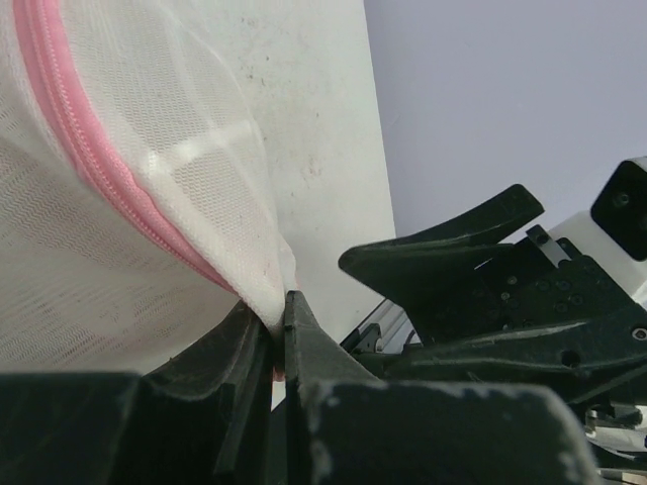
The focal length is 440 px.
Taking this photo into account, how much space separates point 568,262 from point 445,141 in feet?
1.743

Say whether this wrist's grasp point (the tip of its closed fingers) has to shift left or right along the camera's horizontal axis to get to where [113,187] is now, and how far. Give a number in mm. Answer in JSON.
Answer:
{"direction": "left", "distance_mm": 38}

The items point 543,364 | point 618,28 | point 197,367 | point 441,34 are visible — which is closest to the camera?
point 197,367

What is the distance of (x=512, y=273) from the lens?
0.254m

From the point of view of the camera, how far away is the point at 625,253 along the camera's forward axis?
9.45 inches

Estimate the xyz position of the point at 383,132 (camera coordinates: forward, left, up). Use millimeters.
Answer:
(774, -103, 191)

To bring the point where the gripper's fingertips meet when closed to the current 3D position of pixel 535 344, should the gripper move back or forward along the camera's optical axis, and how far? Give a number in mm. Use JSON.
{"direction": "forward", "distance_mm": 52}

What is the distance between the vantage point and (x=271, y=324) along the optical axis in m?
0.115

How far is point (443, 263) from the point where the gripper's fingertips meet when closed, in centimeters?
12.9

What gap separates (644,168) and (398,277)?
0.430ft

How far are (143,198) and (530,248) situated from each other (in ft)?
0.717

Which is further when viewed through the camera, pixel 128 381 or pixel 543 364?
pixel 543 364

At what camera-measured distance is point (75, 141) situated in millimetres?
106

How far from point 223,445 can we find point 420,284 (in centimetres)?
21.3

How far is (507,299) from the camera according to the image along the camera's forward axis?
0.816 ft

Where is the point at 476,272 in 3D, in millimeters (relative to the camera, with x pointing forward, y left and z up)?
(265, -90, -18)

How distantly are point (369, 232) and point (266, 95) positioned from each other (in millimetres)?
287

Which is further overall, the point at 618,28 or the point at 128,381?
the point at 618,28

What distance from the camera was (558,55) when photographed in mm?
645

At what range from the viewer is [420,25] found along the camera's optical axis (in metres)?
0.711

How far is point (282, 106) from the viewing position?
465mm

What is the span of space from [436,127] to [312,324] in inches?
27.14

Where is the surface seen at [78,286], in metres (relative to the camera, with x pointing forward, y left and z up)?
(0.144, 0.084, -0.015)

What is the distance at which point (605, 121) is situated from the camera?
63.9 cm

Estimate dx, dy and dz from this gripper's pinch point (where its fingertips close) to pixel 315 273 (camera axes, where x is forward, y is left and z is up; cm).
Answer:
(36.0, -0.6, -1.7)

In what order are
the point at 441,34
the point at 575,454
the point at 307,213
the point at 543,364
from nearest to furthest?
the point at 575,454 → the point at 543,364 → the point at 307,213 → the point at 441,34

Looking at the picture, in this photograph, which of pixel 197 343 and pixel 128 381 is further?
pixel 197 343
